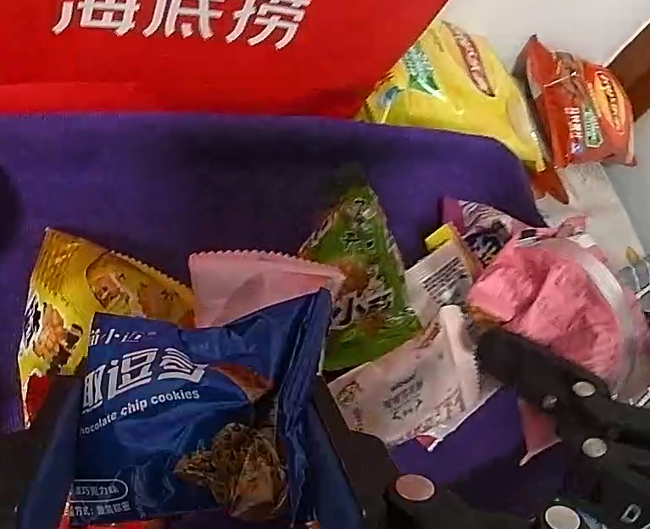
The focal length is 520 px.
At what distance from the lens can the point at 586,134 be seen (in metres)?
0.439

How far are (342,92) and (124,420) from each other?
0.621ft

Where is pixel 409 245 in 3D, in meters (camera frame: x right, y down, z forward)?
(0.046, -0.010, 0.280)

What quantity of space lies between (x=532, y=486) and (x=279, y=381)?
0.619ft

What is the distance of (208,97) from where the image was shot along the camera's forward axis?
21.0 centimetres

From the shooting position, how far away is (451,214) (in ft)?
0.933

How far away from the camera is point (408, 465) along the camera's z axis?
22.2 cm

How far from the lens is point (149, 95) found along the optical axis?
196mm

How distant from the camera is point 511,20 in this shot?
0.413 meters

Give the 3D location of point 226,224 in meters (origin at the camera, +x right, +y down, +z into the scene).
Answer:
(-0.044, -0.018, 0.230)

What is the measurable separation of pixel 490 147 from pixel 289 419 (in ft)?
0.876

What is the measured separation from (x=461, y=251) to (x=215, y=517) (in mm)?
159

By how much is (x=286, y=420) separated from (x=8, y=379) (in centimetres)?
11.4

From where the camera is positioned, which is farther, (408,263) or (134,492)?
(408,263)

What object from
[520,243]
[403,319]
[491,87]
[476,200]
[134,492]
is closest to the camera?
[134,492]

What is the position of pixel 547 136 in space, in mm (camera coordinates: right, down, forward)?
(216, -116, 453)

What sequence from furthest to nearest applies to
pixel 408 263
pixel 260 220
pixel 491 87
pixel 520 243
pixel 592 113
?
pixel 592 113, pixel 491 87, pixel 408 263, pixel 260 220, pixel 520 243

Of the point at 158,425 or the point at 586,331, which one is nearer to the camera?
the point at 158,425

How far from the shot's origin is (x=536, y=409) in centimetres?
16.4

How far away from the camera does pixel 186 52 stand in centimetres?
18.5

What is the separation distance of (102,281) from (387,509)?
10.6cm

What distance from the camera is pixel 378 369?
0.198 meters
